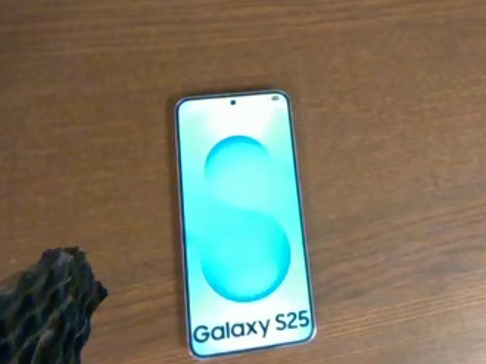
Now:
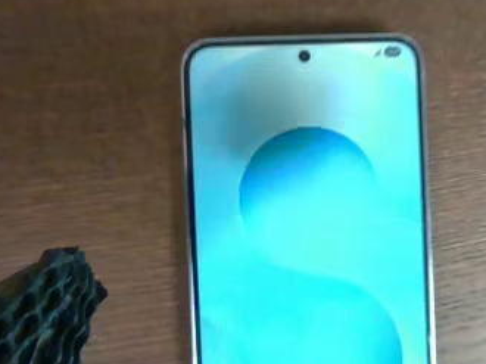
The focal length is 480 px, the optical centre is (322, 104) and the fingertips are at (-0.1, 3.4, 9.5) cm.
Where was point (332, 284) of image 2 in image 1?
[252, 213]
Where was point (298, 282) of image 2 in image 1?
[235, 212]
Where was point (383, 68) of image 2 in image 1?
[271, 106]
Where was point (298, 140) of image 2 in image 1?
[232, 142]
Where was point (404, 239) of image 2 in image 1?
[286, 189]
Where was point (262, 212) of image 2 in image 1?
[216, 178]
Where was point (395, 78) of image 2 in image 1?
[277, 110]
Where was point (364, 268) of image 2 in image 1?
[268, 204]
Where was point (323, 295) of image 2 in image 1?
[248, 219]
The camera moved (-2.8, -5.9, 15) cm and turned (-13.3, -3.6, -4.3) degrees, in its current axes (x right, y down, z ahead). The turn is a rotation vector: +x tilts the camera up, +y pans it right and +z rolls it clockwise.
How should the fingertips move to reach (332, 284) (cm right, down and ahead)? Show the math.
Match in image 1: (252, 213)
Lens distortion: small
Corrected for the turn = (252, 213) rotated by (13.3, 3.6, 4.3) degrees = (280, 95)
Disparity in y = 95 - 284 = -189 px
Pixels from centre = 95 - 104 = -9 px
Depth = (focal length · move down - pixels from centre · move ahead) / disparity = (480 · (-5.9) - (-9) · 15) / (-189) = (-2832 - (-135)) / (-189) = -2697 / (-189) = 14.3 cm
Right of the camera = (x - centre x) · depth / focal length = (332 - 322) · 14.3 / 480 = 0.3 cm
Down from the camera = (y - centre y) · depth / focal length = (284 - 104) · 14.3 / 480 = 5.4 cm
From the fingertips = (right, down, depth) - fingertips = (0.3, 5.4, 14.3) - (-0.1, 3.4, 9.5) = (0.4, 2.0, 4.8) cm
Between the fingers? no
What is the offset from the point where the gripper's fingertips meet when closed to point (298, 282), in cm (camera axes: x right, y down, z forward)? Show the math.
Match in image 1: (235, 212)
Lens distortion: small
Corrected for the turn = (235, 212) rotated by (13.3, 3.6, 4.3) degrees = (264, 93)
Disparity in y = 93 - 282 = -189 px
Pixels from centre = 93 - 104 = -11 px
Depth = (focal length · move down - pixels from centre · move ahead) / disparity = (480 · (-5.9) - (-11) · 15) / (-189) = (-2832 - (-165)) / (-189) = -2667 / (-189) = 14.1 cm
Right of the camera = (x - centre x) · depth / focal length = (298 - 322) · 14.1 / 480 = -0.7 cm
Down from the camera = (y - centre y) · depth / focal length = (282 - 104) · 14.1 / 480 = 5.2 cm
From the fingertips = (right, down, depth) - fingertips = (-0.7, 5.2, 14.1) - (-0.1, 3.4, 9.5) = (-0.6, 1.8, 4.6) cm
Between the fingers? no
